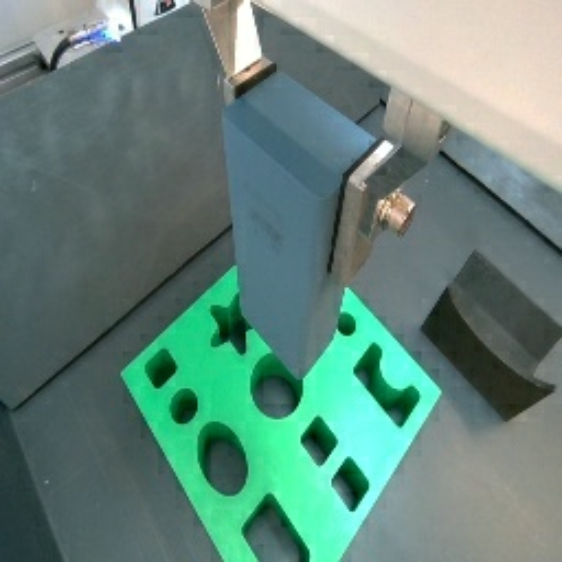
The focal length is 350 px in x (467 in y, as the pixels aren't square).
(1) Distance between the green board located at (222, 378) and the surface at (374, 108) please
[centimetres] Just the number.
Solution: 47.4
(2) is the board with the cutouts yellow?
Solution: No, it's green.
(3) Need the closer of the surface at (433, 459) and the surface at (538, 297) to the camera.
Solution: surface at (433, 459)
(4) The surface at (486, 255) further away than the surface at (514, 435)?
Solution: Yes.
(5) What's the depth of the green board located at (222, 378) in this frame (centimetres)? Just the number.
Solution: 34.8
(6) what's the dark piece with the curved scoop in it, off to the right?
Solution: It looks like a dark block with a concave curve cut into one side, lying on the grey surface.
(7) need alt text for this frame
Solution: A gripper holds a blue-grey block above a green board with variously shaped cutouts.
